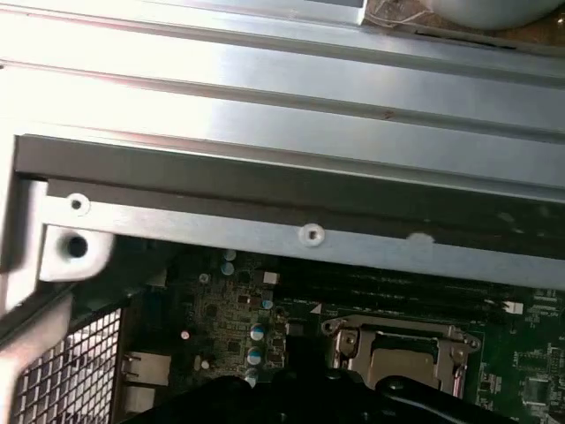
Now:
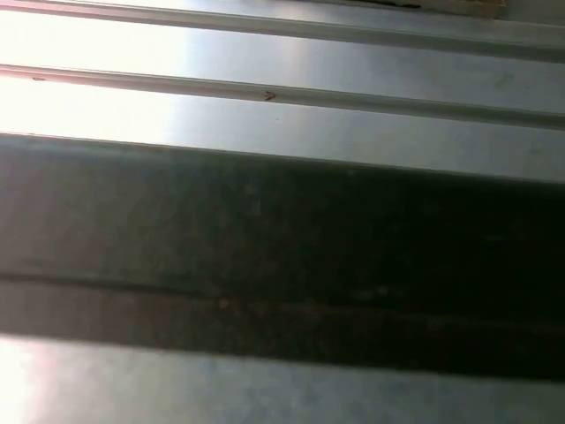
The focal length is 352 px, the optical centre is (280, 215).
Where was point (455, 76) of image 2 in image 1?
[540, 106]
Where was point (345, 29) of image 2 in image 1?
[454, 64]
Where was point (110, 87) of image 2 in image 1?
[262, 103]
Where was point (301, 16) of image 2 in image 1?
[419, 52]
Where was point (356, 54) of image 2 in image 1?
[461, 85]
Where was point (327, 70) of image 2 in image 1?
[438, 97]
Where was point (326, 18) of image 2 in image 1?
[438, 55]
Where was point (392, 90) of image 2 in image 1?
[489, 116]
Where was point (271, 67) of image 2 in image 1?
[393, 93]
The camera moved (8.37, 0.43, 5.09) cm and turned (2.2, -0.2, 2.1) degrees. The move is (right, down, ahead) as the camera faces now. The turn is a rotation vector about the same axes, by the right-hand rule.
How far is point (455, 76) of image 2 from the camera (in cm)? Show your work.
Match in image 1: (540, 106)
Lens distortion: small
With the camera's turn undone = (540, 106) rotated by (-2.2, 0.2, -2.1) degrees = (535, 111)
Shift in x = 535 - 455 = 80 px
Pixels from centre = 535 - 280 = 255 px
Depth = (focal length · move right - pixels from centre · move ahead) / shift = (352 · 8.37 - 255 · 5.09) / 80 = (2946.24 - 1297.95) / 80 = 1648.29 / 80 = 20.6 cm
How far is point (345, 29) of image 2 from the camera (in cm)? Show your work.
Match in image 1: (454, 64)
Lens distortion: small
With the camera's turn undone = (454, 64) rotated by (-2.2, 0.2, -2.1) degrees = (447, 73)
Shift in x = 447 - 345 = 102 px
Pixels from centre = 447 - 280 = 167 px
Depth = (focal length · move right - pixels from centre · move ahead) / shift = (352 · 8.37 - 167 · 5.09) / 102 = (2946.24 - 850.03) / 102 = 2096.21 / 102 = 20.6 cm
